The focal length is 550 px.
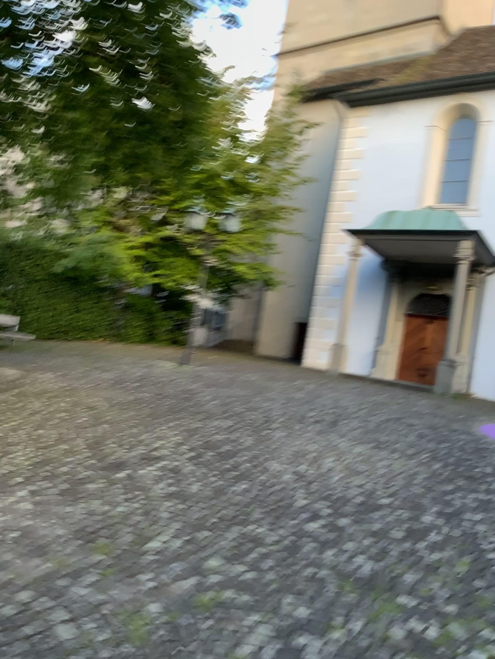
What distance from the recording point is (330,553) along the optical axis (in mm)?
3160

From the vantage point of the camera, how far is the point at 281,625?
7.79 feet

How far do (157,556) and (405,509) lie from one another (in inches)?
80.5

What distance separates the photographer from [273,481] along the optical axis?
178 inches

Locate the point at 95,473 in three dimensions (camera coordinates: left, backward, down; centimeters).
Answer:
(116, -421, 117)

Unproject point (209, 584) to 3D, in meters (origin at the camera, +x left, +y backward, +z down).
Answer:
(0.18, -2.66, 1.28)

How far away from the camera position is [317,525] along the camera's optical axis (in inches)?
142

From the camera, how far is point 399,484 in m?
4.79

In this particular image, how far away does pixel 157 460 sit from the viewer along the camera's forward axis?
15.6ft

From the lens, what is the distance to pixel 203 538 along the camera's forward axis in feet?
10.5

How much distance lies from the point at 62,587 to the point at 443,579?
198 centimetres

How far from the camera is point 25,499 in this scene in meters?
3.56

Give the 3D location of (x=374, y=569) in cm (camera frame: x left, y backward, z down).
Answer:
(-70, -301, 136)

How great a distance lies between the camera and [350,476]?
4.90 m
